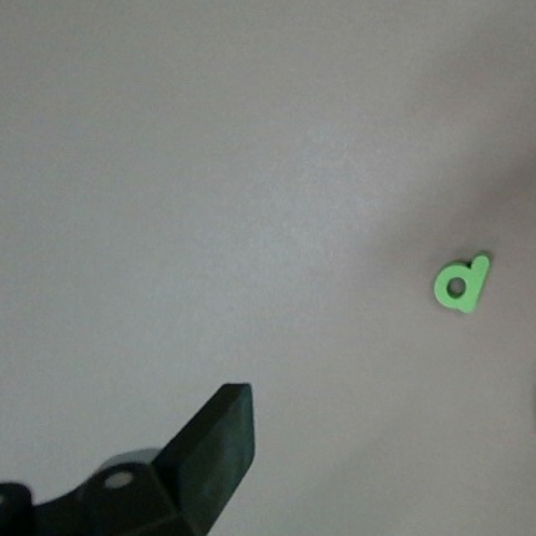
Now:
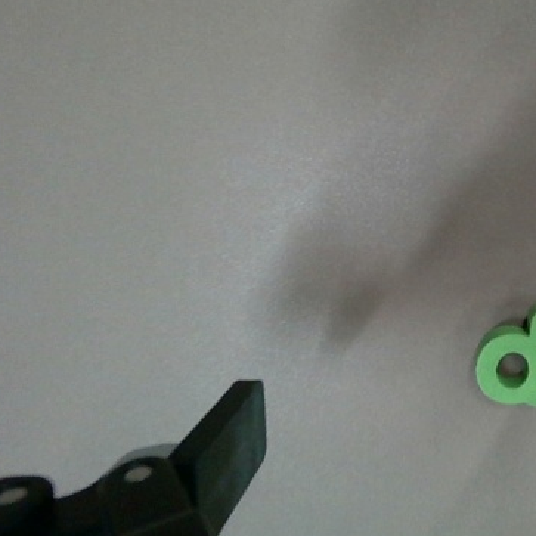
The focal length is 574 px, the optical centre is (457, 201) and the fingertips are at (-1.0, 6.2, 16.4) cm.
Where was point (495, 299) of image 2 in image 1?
[454, 244]
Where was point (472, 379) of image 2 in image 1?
[430, 288]
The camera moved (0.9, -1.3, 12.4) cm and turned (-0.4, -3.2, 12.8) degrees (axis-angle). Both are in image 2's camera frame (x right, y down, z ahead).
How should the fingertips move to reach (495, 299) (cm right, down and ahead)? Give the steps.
Same point in image 1: (454, 244)
Lens distortion: small
Corrected for the turn = (454, 244) rotated by (0.4, 3.2, -12.8) degrees = (495, 236)
Disparity in y = 236 − 299 = -63 px
Pixels from centre = 236 − 201 = 35 px
Depth = (focal length × move down − pixels from centre × move ahead) ÷ disparity = (574 × (-1.3) − 35 × 12.4) ÷ (-63) = (-746.2 − 434) ÷ (-63) = -1180.2 ÷ (-63) = 18.7 cm
Right of the camera = (x − centre x) × depth ÷ focal length = (495 − 457) × 18.7 ÷ 574 = 1.2 cm
Down from the camera = (y − centre y) × depth ÷ focal length = (299 − 201) × 18.7 ÷ 574 = 3.2 cm
Offset = (right, down, depth) − fingertips = (1.2, 3.2, 18.7) − (-1.0, 6.2, 16.4) = (2.2, -3.0, 2.3) cm
Is that point where the fingertips would close? no
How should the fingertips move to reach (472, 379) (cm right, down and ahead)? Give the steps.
Same point in image 1: (430, 288)
Lens distortion: small
Corrected for the turn = (430, 288) rotated by (0.4, 3.2, -12.8) degrees = (481, 284)
Disparity in y = 284 − 379 = -95 px
Pixels from centre = 284 − 201 = 83 px
Depth = (focal length × move down − pixels from centre × move ahead) ÷ disparity = (574 × (-1.3) − 83 × 12.4) ÷ (-95) = (-746.2 − 1029.2) ÷ (-95) = -1775.4 ÷ (-95) = 18.7 cm
Right of the camera = (x − centre x) × depth ÷ focal length = (472 − 457) × 18.7 ÷ 574 = 0.5 cm
Down from the camera = (y − centre y) × depth ÷ focal length = (379 − 201) × 18.7 ÷ 574 = 5.8 cm
Offset = (right, down, depth) − fingertips = (0.5, 5.8, 18.7) − (-1.0, 6.2, 16.4) = (1.5, -0.4, 2.3) cm
Is that point where the fingertips would close? no
